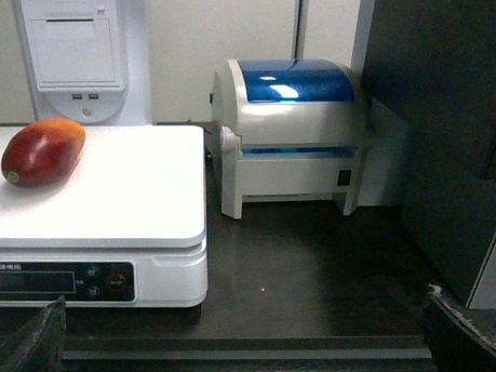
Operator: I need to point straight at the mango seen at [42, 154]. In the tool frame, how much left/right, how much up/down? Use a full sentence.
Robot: The alignment correction needed for the mango seen at [42, 154] in gripper coordinates is 16.1cm left and 8.7cm down.
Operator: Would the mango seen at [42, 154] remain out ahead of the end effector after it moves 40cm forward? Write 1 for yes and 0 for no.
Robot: 0
